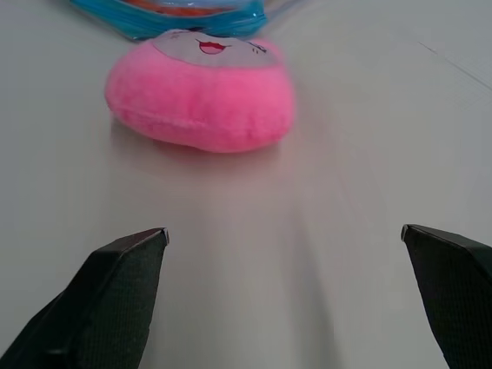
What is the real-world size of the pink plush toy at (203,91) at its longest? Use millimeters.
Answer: That's around 94 millimeters.
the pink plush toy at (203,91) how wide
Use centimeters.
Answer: It's about 5.7 centimeters across.
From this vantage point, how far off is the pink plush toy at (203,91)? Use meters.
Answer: Its depth is about 0.161 meters.
